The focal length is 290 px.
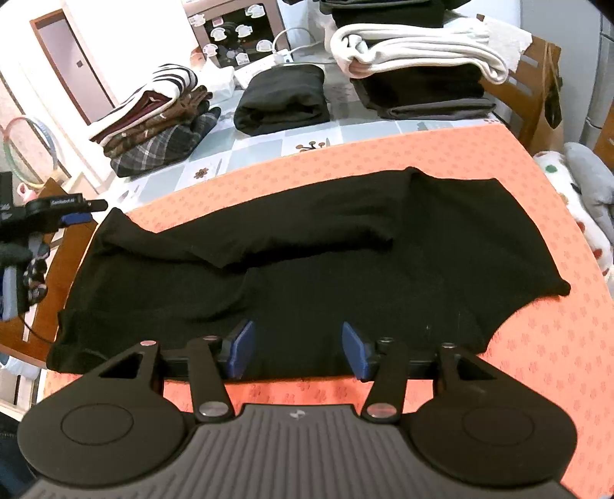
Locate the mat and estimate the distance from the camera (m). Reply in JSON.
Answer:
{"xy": [518, 161], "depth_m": 0.319}

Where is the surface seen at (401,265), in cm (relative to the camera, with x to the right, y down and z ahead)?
(9.1, 0.4, 24.7)

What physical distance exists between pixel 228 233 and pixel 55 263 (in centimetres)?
51.4

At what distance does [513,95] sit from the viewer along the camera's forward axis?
695 millimetres

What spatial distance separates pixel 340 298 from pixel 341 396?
0.275 ft

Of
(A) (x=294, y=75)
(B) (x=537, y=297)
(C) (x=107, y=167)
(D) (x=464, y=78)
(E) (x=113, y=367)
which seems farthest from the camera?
(C) (x=107, y=167)

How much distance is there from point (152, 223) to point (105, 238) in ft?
0.335

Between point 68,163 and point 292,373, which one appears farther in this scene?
point 68,163

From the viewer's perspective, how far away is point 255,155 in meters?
0.458

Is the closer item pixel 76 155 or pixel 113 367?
pixel 113 367

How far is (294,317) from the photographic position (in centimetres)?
24.8

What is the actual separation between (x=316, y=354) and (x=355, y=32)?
438mm

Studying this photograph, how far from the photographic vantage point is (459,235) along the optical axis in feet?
0.885

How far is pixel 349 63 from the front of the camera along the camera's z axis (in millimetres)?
333

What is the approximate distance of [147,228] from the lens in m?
0.417

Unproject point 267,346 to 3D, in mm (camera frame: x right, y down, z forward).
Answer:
(-28, 76, 244)

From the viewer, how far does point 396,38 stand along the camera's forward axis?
327mm

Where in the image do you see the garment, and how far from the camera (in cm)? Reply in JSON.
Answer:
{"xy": [307, 250], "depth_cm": 27.0}

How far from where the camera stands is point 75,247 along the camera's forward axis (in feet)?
1.790
